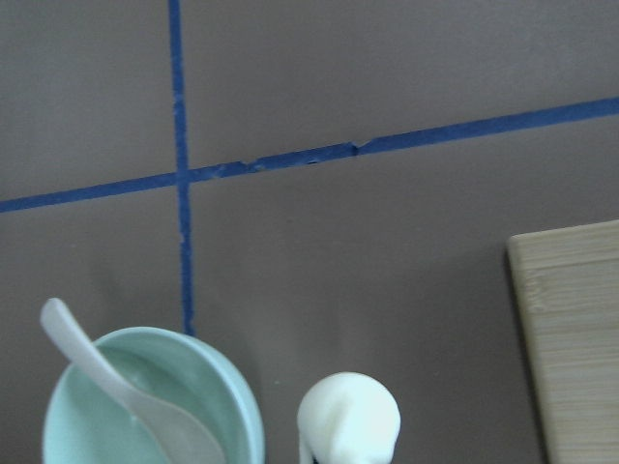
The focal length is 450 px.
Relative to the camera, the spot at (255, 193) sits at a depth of 12 inches.
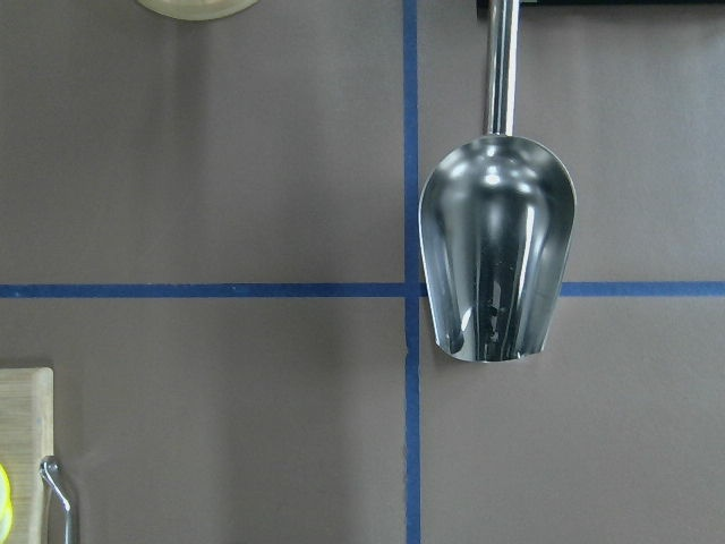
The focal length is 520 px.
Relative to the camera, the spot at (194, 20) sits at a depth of 15 inches.
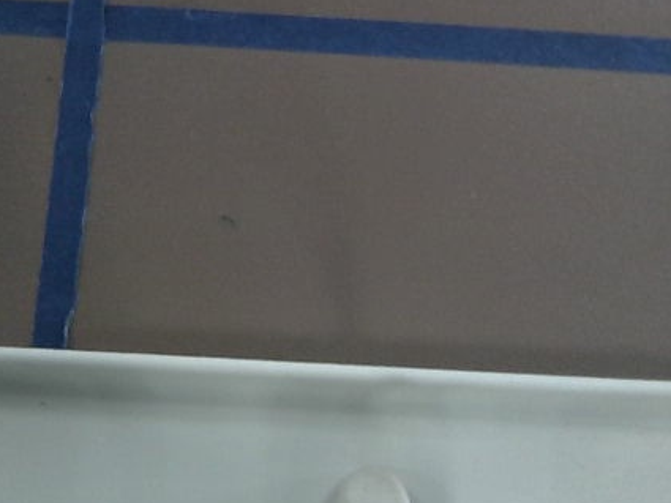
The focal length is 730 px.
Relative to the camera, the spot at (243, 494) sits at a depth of 7 inches.
